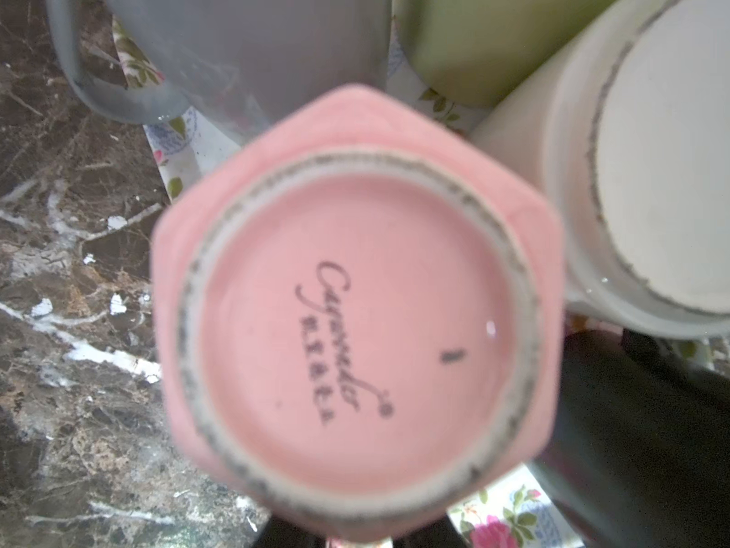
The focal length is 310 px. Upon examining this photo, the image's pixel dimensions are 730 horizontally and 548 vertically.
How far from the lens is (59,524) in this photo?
0.553 feet

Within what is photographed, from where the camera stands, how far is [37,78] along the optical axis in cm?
14.3

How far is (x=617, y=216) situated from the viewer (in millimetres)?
69

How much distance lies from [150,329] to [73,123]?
0.331ft

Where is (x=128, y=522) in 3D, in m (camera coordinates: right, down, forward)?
(-0.132, 0.130, 0.169)

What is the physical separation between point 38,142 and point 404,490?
0.702ft

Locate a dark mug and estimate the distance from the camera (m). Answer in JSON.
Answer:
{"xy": [632, 450], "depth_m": 0.102}

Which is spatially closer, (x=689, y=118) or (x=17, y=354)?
(x=689, y=118)

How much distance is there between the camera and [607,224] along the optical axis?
7.0cm

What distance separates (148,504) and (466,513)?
0.176m

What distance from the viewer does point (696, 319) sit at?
75mm

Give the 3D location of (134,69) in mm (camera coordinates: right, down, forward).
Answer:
(-102, -85, 133)

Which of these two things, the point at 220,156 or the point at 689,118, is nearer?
the point at 689,118

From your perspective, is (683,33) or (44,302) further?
(44,302)

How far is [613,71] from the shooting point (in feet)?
0.215

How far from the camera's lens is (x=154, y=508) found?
168mm

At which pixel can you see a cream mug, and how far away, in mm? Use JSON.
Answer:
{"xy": [680, 165], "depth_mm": 69}

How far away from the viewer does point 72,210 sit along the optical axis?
0.150 meters

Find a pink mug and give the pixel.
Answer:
(358, 323)

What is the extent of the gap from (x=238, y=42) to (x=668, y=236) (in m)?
0.102
